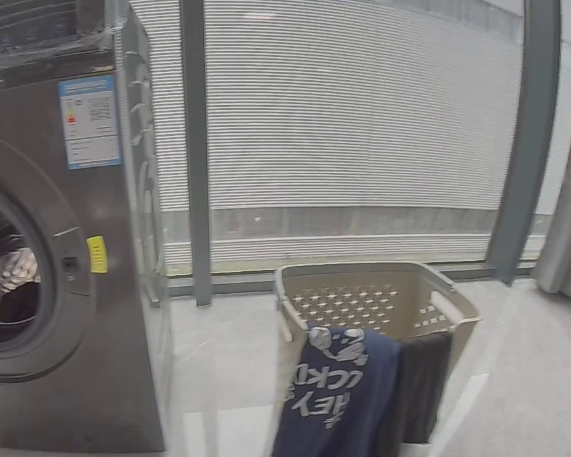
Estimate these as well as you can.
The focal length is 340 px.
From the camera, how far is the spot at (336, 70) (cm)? About 121.3 cm
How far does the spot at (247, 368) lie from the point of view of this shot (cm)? About 88.3 cm
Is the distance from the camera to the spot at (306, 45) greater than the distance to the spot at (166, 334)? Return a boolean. True
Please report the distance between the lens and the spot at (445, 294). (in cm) About 71.1 cm
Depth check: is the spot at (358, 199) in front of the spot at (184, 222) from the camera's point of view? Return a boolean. False
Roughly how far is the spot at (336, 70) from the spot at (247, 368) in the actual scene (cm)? About 105.8 cm
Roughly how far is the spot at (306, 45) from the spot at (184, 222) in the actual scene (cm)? About 76.1 cm
